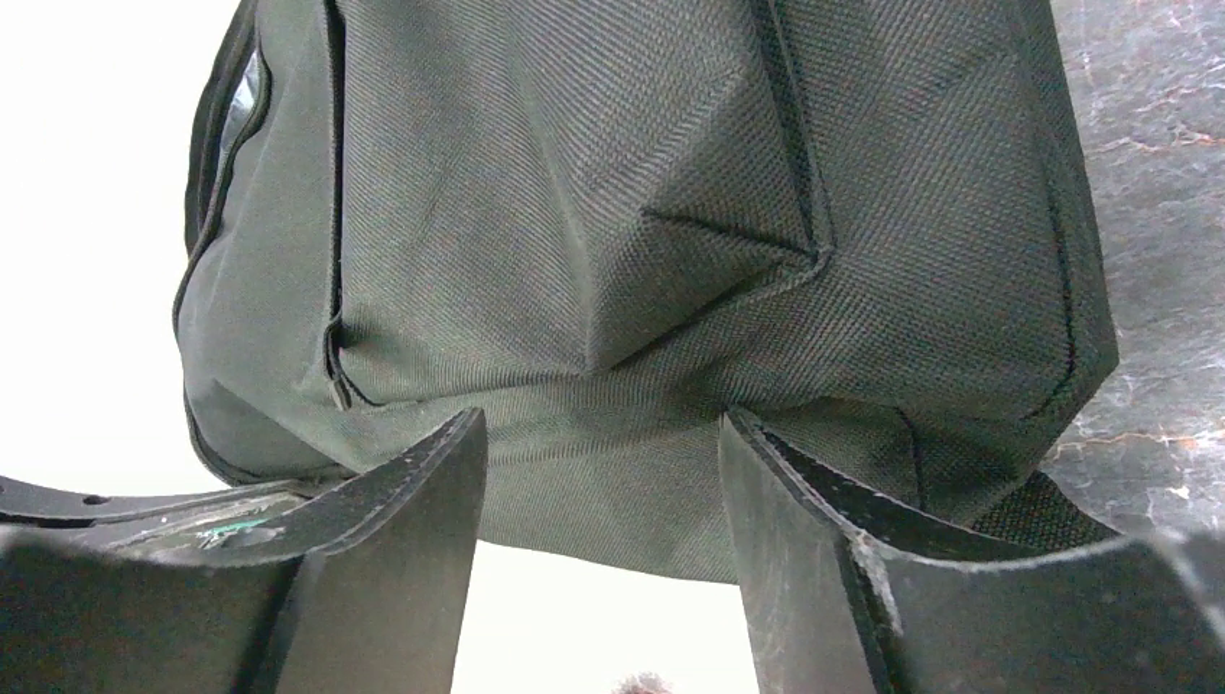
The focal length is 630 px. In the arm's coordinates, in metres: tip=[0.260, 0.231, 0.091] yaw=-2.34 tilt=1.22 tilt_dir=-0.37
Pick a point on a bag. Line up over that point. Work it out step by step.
Bag: at (650, 217)
Going straight down, the gripper lands at: (602, 419)
Error right in the image ≈ 0.044 m
Error up in the image ≈ 0.031 m
Image right, in the arm's axes = (cos(yaw), sin(yaw)) = (cos(-2.34), sin(-2.34)) = (-0.696, -0.718)
Image up, in the arm's axes = (-sin(yaw), cos(yaw)) = (0.718, -0.696)
Move = error right · image right + error up · image up = 0.044 · (-0.696, -0.718) + 0.031 · (0.718, -0.696) = (-0.008, -0.053) m
Target = tip + move = (0.260, 0.231) + (-0.008, -0.053) = (0.252, 0.178) m
Length of the move = √((-0.008)² + (-0.053)²) = 0.054 m
Already lined up (within 0.02 m)? 0.054 ≥ 0.02, so no
